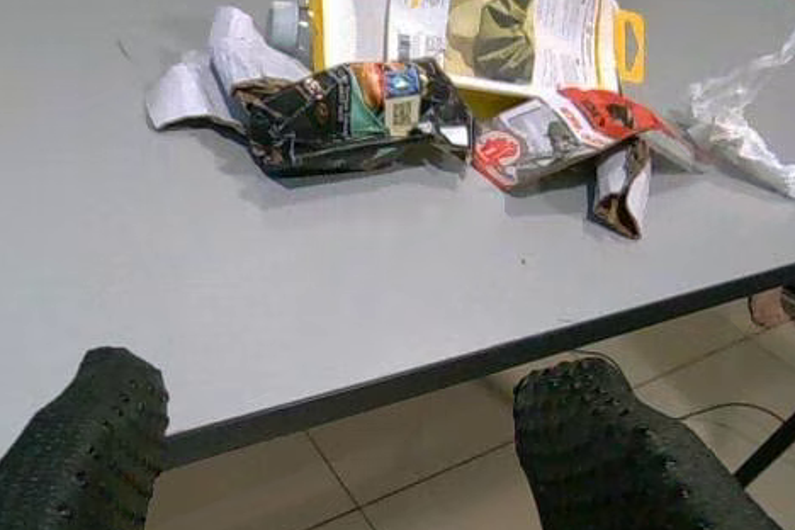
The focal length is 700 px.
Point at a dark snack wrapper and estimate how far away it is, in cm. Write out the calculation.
Pixel: (354, 114)
Edge pixels: (245, 129), (465, 106)
Span in pixels = √((465 - 245)² + (129 - 106)²) = 221 px
Physical span ≈ 10.7 cm
Distance from the camera = focal length × physical span / span in pixels = 700 × 10.7 / 221 = 33.9 cm
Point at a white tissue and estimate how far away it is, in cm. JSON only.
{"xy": [721, 129], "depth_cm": 40.2}
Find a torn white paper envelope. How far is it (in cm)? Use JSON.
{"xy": [196, 87], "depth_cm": 33.9}
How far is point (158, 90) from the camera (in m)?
0.342
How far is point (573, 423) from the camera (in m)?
0.089
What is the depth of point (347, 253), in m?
0.279
